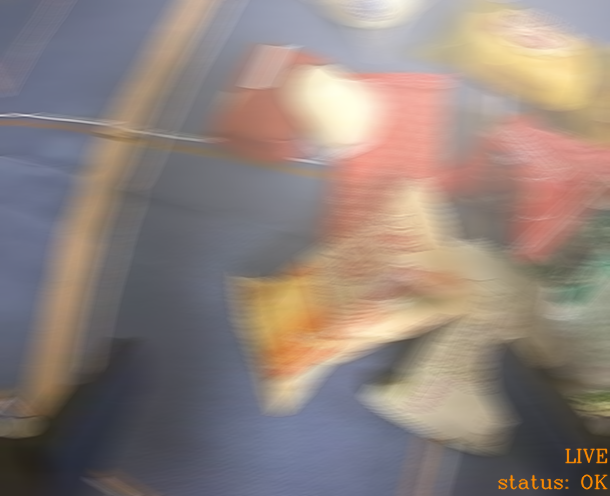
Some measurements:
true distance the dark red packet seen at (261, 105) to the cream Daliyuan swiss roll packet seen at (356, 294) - 0.115 m
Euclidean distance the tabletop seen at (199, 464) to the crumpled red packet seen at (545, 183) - 0.212 m
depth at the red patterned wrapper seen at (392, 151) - 0.198 m
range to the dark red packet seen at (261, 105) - 0.202 m
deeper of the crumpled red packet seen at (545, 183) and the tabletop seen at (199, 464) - the tabletop
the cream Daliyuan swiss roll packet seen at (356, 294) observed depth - 0.150 m
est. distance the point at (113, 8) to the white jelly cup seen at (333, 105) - 0.266 m
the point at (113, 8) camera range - 0.290 m
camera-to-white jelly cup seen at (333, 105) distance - 0.184 m
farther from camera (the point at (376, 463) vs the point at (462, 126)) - the point at (462, 126)
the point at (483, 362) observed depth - 0.150 m
